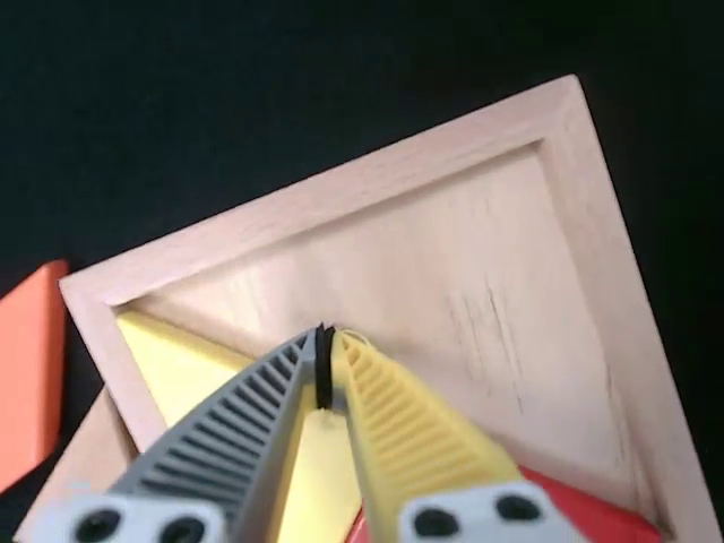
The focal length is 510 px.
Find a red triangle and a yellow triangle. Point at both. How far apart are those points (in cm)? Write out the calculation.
Red triangle: at (31, 311), depth ≈ 11.1 cm
Yellow triangle: at (182, 367), depth ≈ 11.5 cm
Offset in the image plane ≈ 3.4 cm
Depth offset = 11.5 − 11.1 = 0.4 cm
Straight-line distance = √(offset in the image plane² + depth offset²) = √(3.4² + 0.4²) = 3.4 cm
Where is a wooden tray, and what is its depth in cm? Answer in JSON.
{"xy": [468, 243], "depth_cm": 11.3}
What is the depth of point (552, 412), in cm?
12.0
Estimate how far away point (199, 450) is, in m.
0.09
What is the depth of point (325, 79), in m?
0.11
